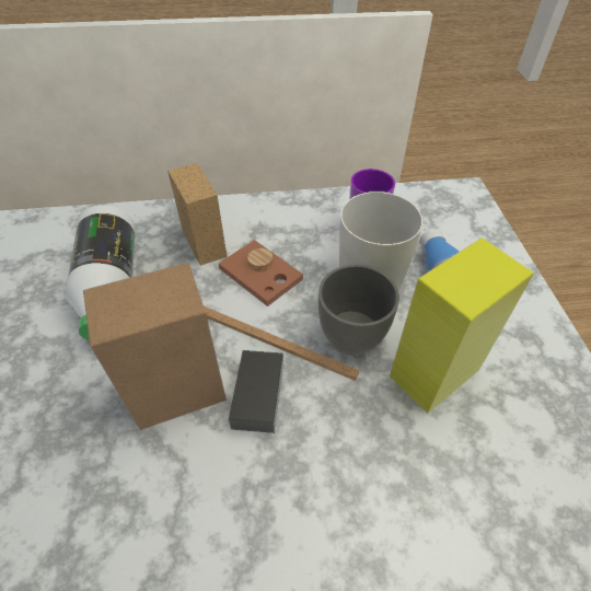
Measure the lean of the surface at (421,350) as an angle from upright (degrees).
0°
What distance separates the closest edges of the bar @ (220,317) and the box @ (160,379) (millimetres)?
39 millimetres
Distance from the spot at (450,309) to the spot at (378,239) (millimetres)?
232 millimetres
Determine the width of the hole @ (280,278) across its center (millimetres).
16 millimetres
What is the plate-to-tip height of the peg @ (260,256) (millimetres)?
11 millimetres
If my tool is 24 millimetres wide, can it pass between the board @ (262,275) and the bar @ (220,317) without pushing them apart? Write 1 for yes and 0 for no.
1
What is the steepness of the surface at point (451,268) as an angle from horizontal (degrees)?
0°
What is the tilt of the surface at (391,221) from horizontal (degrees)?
88°
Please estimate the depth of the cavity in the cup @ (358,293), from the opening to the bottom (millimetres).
63 millimetres
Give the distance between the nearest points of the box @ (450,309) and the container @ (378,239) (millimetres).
68 millimetres
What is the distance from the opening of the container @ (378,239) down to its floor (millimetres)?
95 millimetres
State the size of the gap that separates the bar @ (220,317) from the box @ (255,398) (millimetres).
16 millimetres
